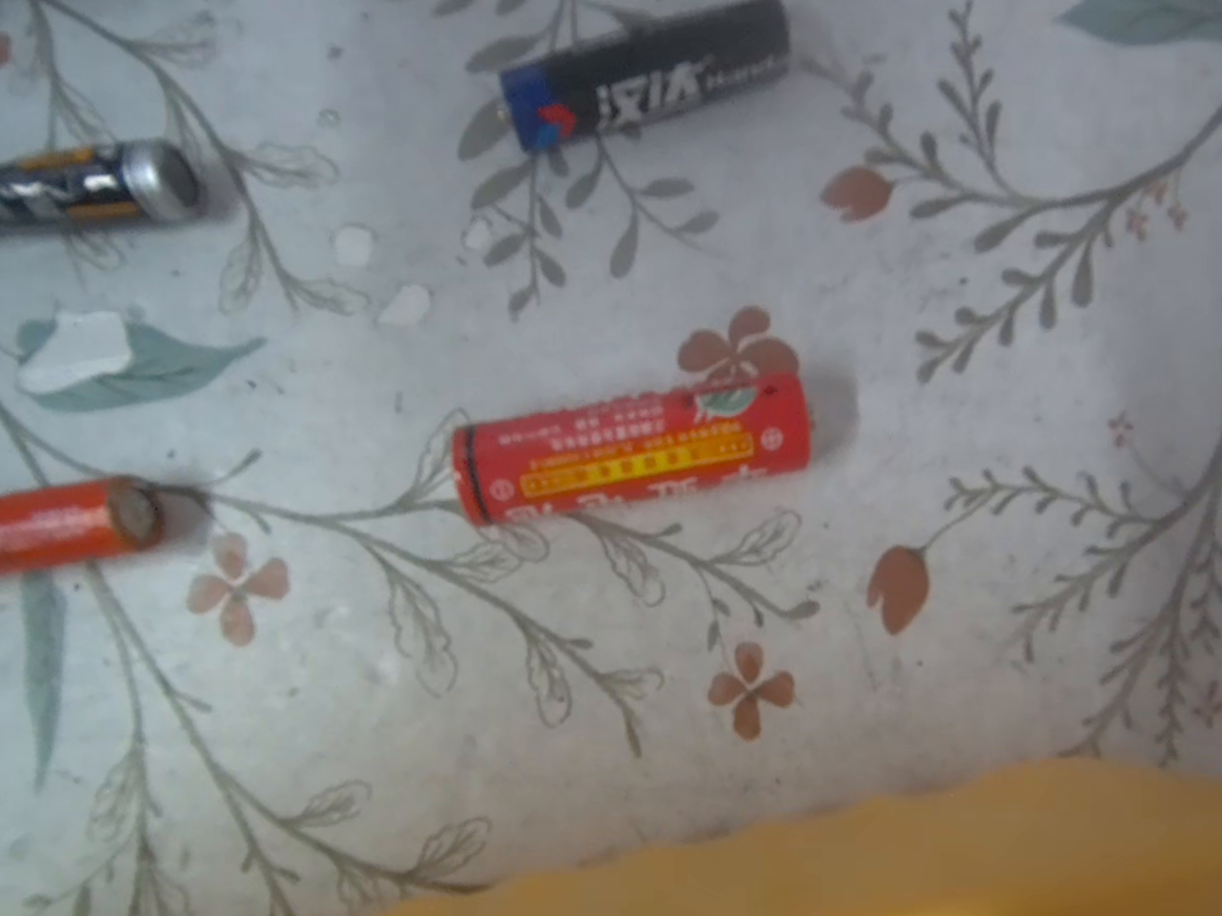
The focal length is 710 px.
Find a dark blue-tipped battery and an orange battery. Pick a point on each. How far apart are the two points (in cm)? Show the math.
Dark blue-tipped battery: at (661, 68), depth: about 10.5 cm
Orange battery: at (44, 528), depth: about 9.7 cm
Difference in the image plane: about 10.6 cm
Depth difference = 10.5 - 9.7 = 0.8 cm
Total distance = sqrt(difference in the image plane^2 + depth difference^2) = sqrt(10.6^2 + 0.8^2) = 10.6 cm
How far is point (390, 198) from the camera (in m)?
0.111
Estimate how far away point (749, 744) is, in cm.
11.0
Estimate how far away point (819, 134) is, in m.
0.114
